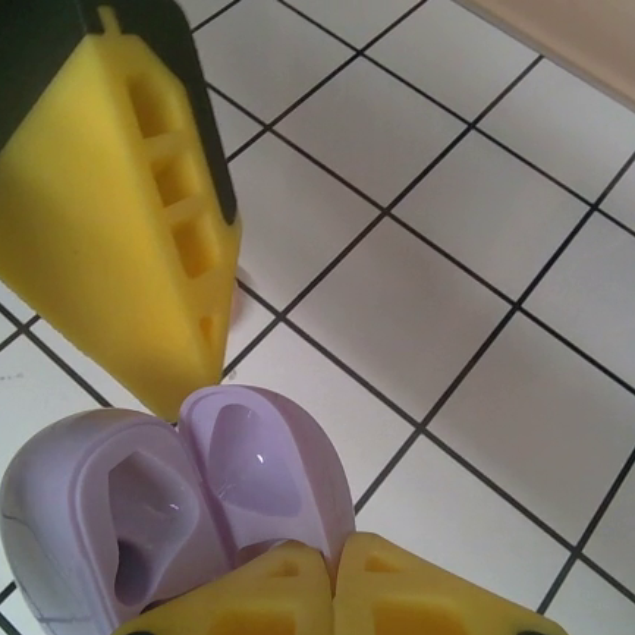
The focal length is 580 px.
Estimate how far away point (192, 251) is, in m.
0.11
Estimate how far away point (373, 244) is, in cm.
35.5
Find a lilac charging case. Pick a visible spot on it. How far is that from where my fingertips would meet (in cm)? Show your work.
Where the fingertips would meet: at (333, 571), depth ≈ 9.3 cm
Lilac charging case: at (126, 509), depth ≈ 8.1 cm
Forward = object depth − fingertip depth = 8.1 − 9.3 = -1.2 cm
Right of the fingertips ≈ -2.9 cm
Down from the fingertips ≈ -1.3 cm
Total distance = √(forward² + right² + down²) = √((-1.2)² + (-2.9)² + (-1.3)²) = 3.4 cm
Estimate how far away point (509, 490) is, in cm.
30.2
